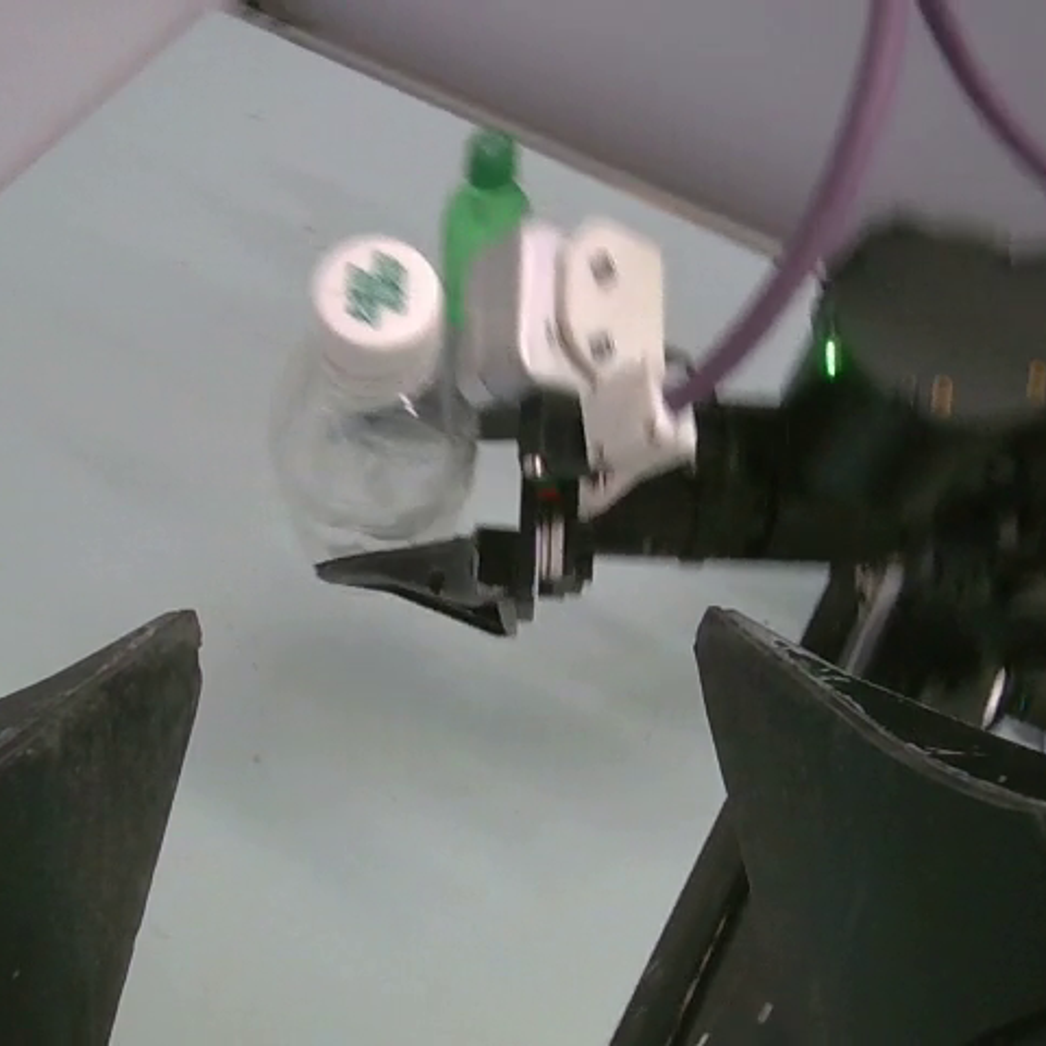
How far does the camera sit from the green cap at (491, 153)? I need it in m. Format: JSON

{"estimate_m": 0.491}

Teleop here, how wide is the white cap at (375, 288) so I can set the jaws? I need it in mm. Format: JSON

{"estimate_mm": 27}

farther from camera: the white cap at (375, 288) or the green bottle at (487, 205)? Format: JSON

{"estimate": "green bottle"}

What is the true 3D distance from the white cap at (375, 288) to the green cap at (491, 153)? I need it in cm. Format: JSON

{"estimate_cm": 34.9}

